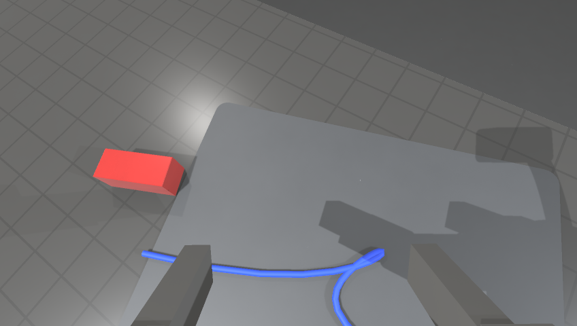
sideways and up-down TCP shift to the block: 0.15 m left and 0.01 m up
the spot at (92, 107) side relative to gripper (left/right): left
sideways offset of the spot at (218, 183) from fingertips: 0.08 m left
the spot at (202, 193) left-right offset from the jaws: 0.10 m left
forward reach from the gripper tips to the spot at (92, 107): 0.23 m
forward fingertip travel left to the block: 0.14 m
